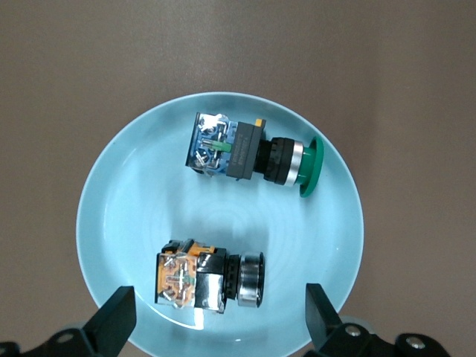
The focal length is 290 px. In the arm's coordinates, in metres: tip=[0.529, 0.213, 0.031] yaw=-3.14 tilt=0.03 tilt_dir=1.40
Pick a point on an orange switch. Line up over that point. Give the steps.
Orange switch: at (208, 279)
Going straight down, the gripper lands at: (223, 281)
Error right in the picture ≈ -0.009 m
Error up in the picture ≈ 0.001 m
Picture right, in the arm's axes = (cos(yaw), sin(yaw)) = (cos(-3.14), sin(-3.14)) = (-1.000, -0.002)
Picture up, in the arm's axes = (-sin(yaw), cos(yaw)) = (0.002, -1.000)
Move = error right × picture right + error up × picture up = -0.009 × (-1.000, -0.002) + 0.001 × (0.002, -1.000) = (0.009, -0.001) m
Target = tip + move = (0.529, 0.213) + (0.009, -0.001) = (0.538, 0.212) m
Length of the move = √(0.009² + (-0.001)²) = 0.009 m
Already lined up (within 0.02 m)? 0.009 < 0.02, so yes
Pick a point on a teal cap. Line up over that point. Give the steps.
Teal cap: at (312, 166)
Going straight down, the gripper lands at: (223, 281)
Error right in the picture ≈ 0.054 m
Error up in the picture ≈ 0.069 m
Picture right, in the arm's axes = (cos(yaw), sin(yaw)) = (cos(-3.14), sin(-3.14)) = (-1.000, -0.002)
Picture up, in the arm's axes = (-sin(yaw), cos(yaw)) = (0.002, -1.000)
Move = error right × picture right + error up × picture up = 0.054 × (-1.000, -0.002) + 0.069 × (0.002, -1.000) = (-0.054, -0.069) m
Target = tip + move = (0.529, 0.213) + (-0.054, -0.069) = (0.475, 0.144) m
Length of the move = √((-0.054)² + (-0.069)²) = 0.088 m
Already lined up (within 0.02 m)? 0.088 ≥ 0.02, so no
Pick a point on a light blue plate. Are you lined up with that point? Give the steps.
Light blue plate: at (104, 193)
Going straight down, the gripper lands at: (223, 281)
Error right in the picture ≈ -0.080 m
Error up in the picture ≈ 0.052 m
Picture right, in the arm's axes = (cos(yaw), sin(yaw)) = (cos(-3.14), sin(-3.14)) = (-1.000, -0.002)
Picture up, in the arm's axes = (-sin(yaw), cos(yaw)) = (0.002, -1.000)
Move = error right × picture right + error up × picture up = -0.080 × (-1.000, -0.002) + 0.052 × (0.002, -1.000) = (0.080, -0.052) m
Target = tip + move = (0.529, 0.213) + (0.080, -0.052) = (0.609, 0.161) m
Length of the move = √(0.080² + (-0.052)²) = 0.095 m
Lined up (within 0.02 m)? 0.095 ≥ 0.02, so no
